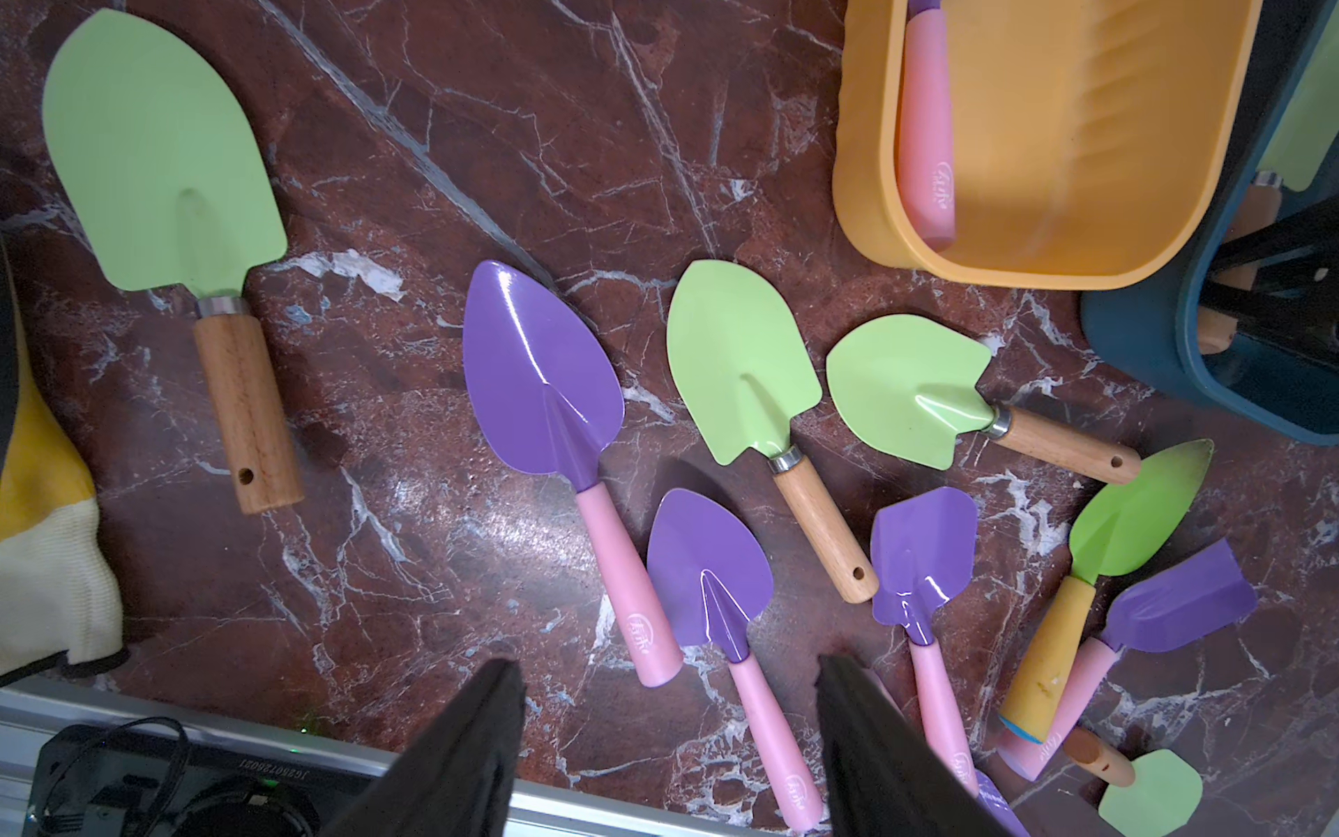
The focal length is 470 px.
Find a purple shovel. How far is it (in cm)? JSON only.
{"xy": [541, 381], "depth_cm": 23.4}
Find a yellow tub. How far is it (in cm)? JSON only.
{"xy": [1095, 88], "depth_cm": 24.6}
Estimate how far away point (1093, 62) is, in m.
0.24
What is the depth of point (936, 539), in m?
0.28
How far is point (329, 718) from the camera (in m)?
0.26
